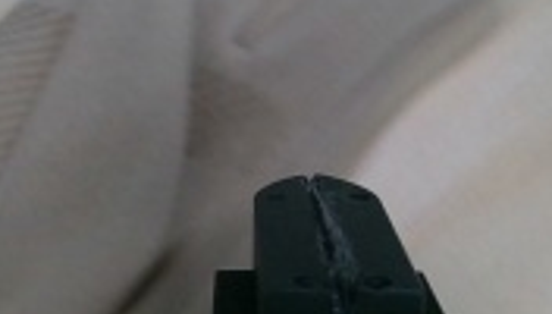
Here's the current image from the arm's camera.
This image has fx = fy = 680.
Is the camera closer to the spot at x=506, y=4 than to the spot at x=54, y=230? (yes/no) No
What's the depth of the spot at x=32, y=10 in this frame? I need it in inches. 6.6 inches
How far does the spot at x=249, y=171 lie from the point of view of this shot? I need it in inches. 5.6 inches
